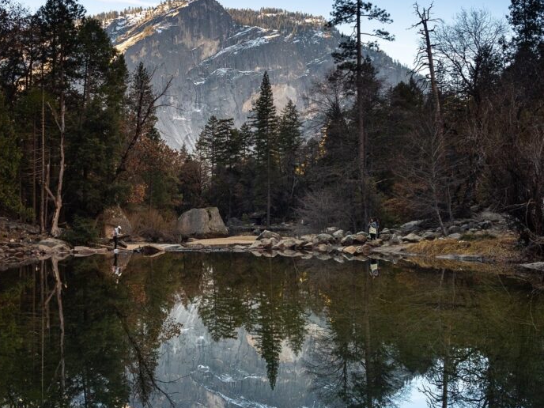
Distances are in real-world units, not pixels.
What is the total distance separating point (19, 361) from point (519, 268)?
13.1 meters

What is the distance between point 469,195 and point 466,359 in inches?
816

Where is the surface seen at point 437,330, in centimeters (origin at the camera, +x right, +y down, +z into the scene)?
(225, 173, 819)

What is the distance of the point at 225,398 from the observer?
227 inches

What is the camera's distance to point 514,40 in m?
34.8

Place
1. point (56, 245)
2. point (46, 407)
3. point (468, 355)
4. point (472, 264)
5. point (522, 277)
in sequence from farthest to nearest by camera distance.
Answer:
1. point (56, 245)
2. point (472, 264)
3. point (522, 277)
4. point (468, 355)
5. point (46, 407)

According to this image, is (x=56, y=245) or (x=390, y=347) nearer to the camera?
(x=390, y=347)

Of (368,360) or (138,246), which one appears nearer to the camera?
(368,360)

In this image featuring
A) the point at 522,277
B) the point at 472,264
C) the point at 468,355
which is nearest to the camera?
the point at 468,355

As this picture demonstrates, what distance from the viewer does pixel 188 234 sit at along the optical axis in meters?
38.7

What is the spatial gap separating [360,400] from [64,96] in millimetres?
26370

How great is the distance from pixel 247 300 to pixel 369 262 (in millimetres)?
8122

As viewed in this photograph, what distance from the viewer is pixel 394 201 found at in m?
28.4

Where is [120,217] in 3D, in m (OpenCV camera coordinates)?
(-8.12, 0.70, 30.08)

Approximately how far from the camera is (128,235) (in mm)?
30327

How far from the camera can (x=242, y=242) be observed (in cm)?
3077

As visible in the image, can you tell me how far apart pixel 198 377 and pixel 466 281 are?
865cm

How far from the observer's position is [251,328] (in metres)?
8.80

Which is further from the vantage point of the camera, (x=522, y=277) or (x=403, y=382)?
(x=522, y=277)

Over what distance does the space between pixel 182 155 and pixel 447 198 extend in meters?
36.8

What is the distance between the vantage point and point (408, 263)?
1790cm

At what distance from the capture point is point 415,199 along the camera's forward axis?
2438cm

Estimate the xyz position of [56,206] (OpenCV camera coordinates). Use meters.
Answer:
(-10.09, 0.14, 25.99)
